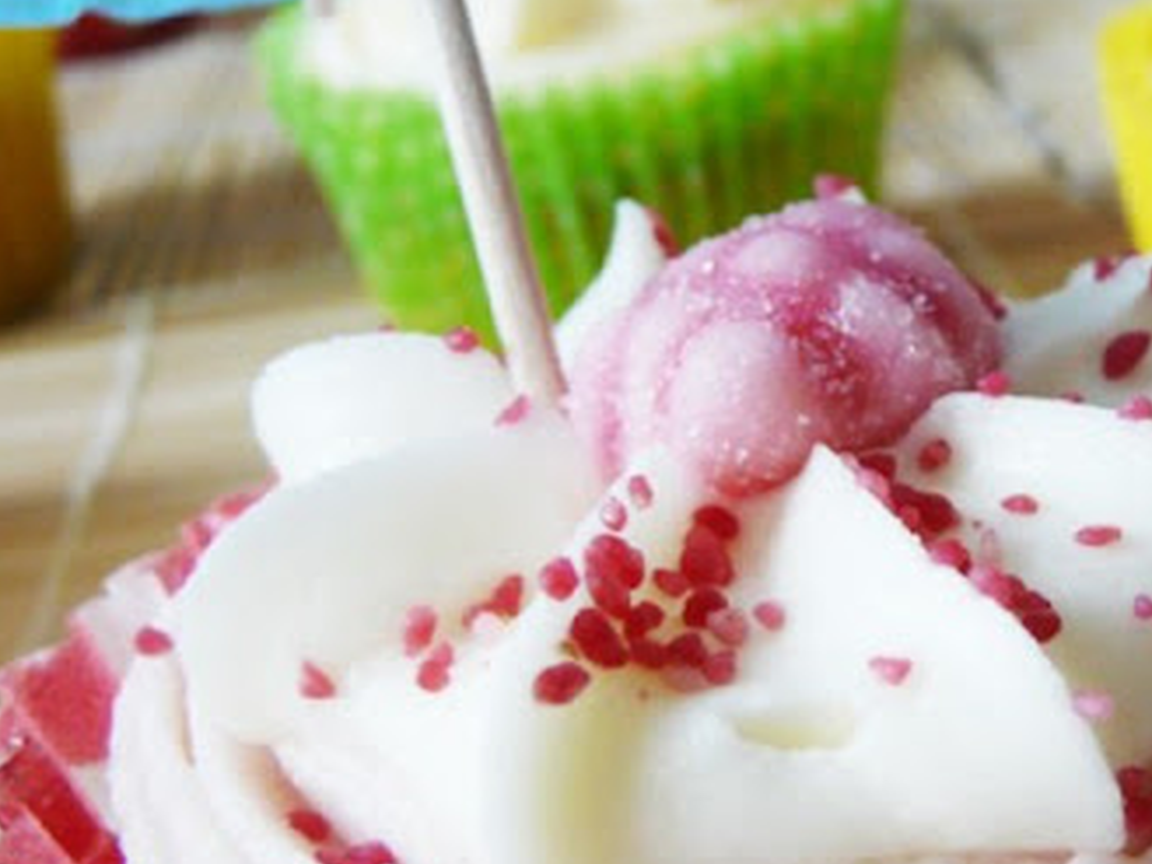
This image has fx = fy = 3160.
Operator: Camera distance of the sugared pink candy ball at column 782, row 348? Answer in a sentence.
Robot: The camera is 17.3 centimetres from the sugared pink candy ball at column 782, row 348.
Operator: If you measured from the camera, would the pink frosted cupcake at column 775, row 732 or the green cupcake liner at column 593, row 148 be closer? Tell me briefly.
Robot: Closer: the pink frosted cupcake
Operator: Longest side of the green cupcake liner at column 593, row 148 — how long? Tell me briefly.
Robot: About 5.3 centimetres, I think.
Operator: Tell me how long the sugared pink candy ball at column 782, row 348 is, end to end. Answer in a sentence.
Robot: It measures roughly 2.4 centimetres.
